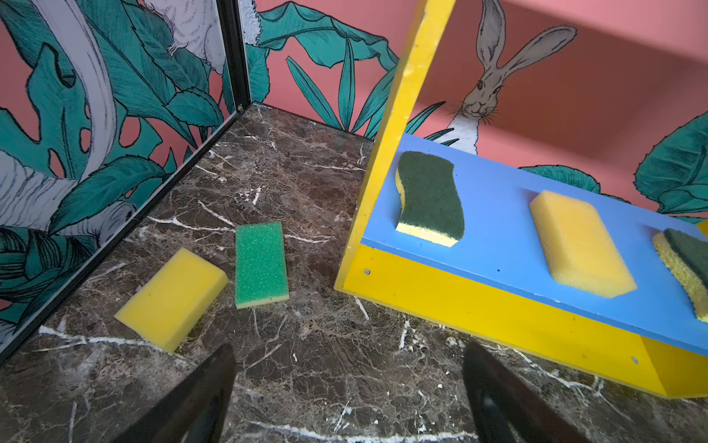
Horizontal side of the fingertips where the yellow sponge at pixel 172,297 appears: left
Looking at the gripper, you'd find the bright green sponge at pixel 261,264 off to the left in this shot.
